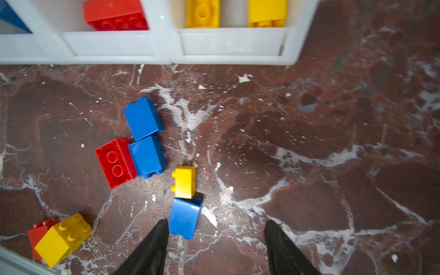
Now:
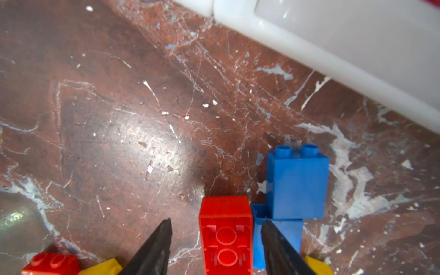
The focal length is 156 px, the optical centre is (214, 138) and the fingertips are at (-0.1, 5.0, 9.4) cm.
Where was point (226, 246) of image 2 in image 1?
[114, 163]
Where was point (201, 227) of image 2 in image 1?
[98, 156]
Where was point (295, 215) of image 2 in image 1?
[144, 134]
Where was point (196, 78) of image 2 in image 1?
[89, 91]
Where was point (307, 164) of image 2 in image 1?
[137, 104]
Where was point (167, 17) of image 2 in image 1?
[71, 72]
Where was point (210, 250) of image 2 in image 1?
[107, 169]
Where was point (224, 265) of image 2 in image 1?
[117, 176]
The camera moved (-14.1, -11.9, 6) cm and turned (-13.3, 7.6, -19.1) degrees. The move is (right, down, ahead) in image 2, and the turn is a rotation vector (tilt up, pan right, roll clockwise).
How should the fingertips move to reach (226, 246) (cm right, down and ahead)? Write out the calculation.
In image 1: (114, 163)
Lens distortion: small
Corrected for the turn = (114, 163) rotated by (13.3, -7.6, 19.1) degrees = (83, 86)
Shift in y = 86 - 246 = -160 px
Pixels from centre = 86 - 138 = -52 px
Depth = (focal length · move down - pixels from centre · move ahead) / shift = (156 · (-11.9) - (-52) · 6) / (-160) = (-1856.4 - (-312)) / (-160) = -1544.4 / (-160) = 9.7 cm
Right of the camera ≈ 0.8 cm
Down from the camera ≈ 6.3 cm
Offset = (right, down, depth) - fingertips = (0.8, 6.3, 9.7) - (-0.1, 5.0, 9.4) = (0.9, 1.3, 0.3) cm
Would closing now pinch that exact spot? maybe
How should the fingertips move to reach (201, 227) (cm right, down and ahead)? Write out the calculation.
In image 1: (98, 156)
Lens distortion: small
Corrected for the turn = (98, 156) rotated by (13.3, -7.6, 19.1) degrees = (65, 71)
Shift in y = 71 - 227 = -156 px
Pixels from centre = 71 - 138 = -67 px
Depth = (focal length · move down - pixels from centre · move ahead) / shift = (156 · (-11.9) - (-67) · 6) / (-156) = (-1856.4 - (-402)) / (-156) = -1454.4 / (-156) = 9.3 cm
Right of the camera ≈ -0.8 cm
Down from the camera ≈ 5.1 cm
Offset = (right, down, depth) - fingertips = (-0.8, 5.1, 9.3) - (-0.1, 5.0, 9.4) = (-0.7, 0.1, -0.1) cm
Would closing now pinch that exact spot? yes
